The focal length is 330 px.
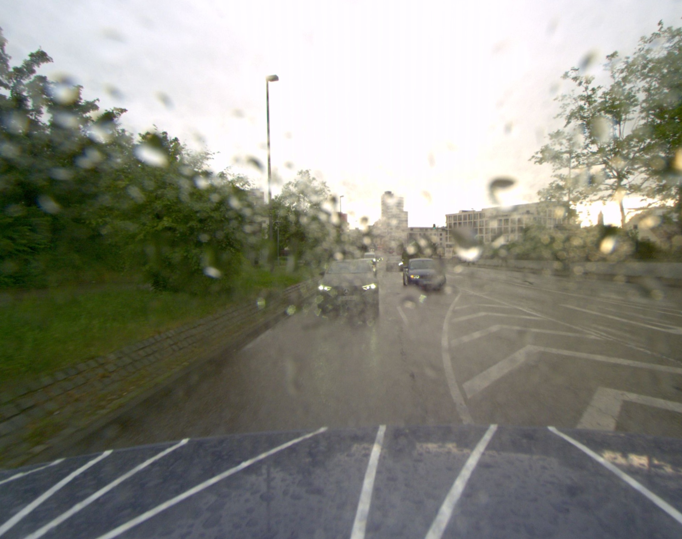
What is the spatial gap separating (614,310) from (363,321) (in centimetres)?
710

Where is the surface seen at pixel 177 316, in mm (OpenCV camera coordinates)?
(-2936, 859, 6544)

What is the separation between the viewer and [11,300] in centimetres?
964

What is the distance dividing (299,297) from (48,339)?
28.6ft

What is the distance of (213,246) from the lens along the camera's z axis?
799cm

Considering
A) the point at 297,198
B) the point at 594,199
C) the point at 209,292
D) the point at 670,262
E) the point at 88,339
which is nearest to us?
the point at 88,339

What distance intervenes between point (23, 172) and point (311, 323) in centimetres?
1036

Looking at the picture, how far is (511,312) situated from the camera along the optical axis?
28.7 ft

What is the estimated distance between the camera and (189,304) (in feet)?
24.6

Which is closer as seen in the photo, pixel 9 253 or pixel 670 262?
pixel 9 253

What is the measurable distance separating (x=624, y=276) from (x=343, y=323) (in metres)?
21.3

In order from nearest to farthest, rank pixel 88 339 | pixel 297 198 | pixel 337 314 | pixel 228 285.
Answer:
1. pixel 88 339
2. pixel 228 285
3. pixel 337 314
4. pixel 297 198

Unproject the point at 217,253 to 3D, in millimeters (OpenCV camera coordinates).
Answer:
(-2567, -340, 7409)

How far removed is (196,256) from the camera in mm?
7533

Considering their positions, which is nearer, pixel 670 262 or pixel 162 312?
pixel 162 312

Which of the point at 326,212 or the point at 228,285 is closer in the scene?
the point at 228,285

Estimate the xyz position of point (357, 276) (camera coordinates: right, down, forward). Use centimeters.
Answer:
(58, 22, 1066)

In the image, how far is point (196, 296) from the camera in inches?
302

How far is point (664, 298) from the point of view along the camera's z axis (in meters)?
10.3

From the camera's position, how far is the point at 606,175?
19312mm

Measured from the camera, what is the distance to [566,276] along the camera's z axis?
22134mm

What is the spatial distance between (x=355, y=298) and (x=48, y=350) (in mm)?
6428

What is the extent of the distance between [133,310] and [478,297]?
1055 centimetres
